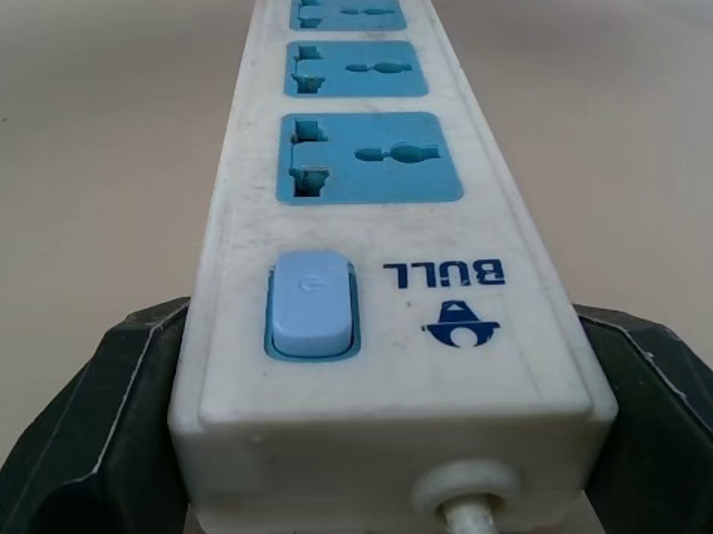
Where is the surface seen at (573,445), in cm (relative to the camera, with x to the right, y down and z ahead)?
(2.6, 2.2, 7.2)

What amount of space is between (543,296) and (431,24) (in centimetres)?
10.5

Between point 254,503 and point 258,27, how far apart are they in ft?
0.417

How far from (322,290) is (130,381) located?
0.026 m

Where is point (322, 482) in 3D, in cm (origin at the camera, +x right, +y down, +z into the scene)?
(-0.4, 2.7, 7.3)

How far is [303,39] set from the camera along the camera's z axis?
0.494 ft

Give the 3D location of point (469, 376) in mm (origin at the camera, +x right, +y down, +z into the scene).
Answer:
(13, 13, 72)

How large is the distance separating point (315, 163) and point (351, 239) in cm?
2.3

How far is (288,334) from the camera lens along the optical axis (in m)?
0.072

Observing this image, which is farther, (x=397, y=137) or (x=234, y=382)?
(x=397, y=137)

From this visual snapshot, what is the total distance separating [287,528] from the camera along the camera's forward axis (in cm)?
8.0

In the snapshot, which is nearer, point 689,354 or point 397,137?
point 689,354

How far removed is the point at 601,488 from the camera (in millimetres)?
76

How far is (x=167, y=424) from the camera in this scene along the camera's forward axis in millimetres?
68

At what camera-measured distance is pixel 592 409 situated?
0.070m

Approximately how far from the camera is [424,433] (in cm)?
6.9

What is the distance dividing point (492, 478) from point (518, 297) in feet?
0.078

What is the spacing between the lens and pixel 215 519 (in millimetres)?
77

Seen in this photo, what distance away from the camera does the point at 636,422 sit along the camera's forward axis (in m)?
0.070

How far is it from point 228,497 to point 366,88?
0.296ft
